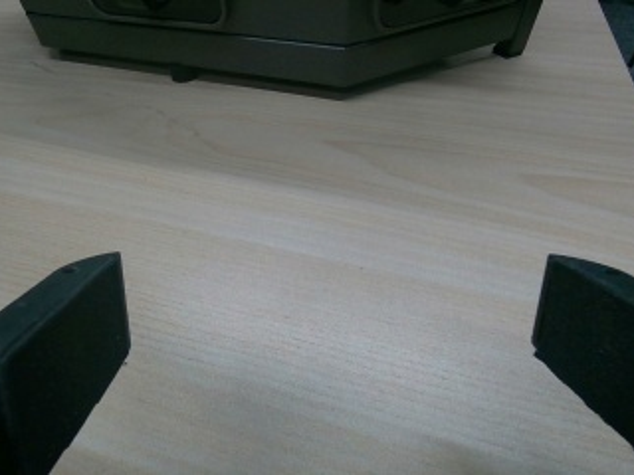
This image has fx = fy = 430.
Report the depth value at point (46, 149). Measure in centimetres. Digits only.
23.2
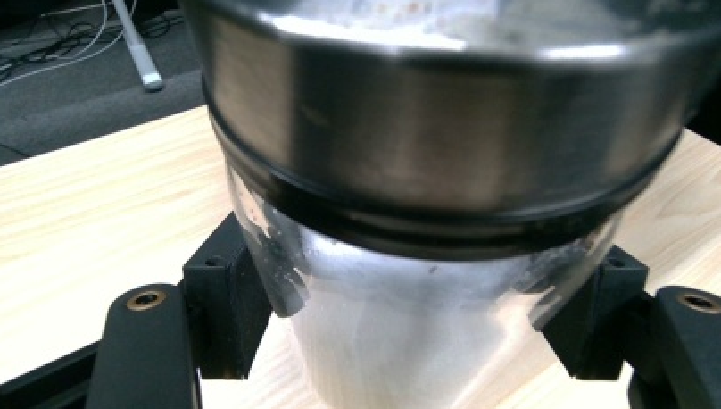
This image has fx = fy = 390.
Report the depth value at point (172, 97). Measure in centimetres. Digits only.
146.7
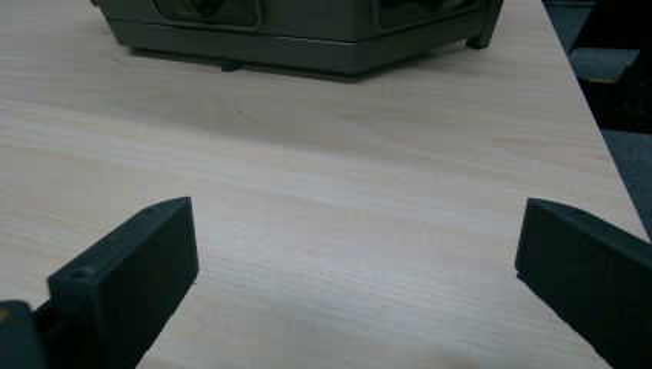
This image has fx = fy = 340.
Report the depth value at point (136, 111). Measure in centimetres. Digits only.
25.4
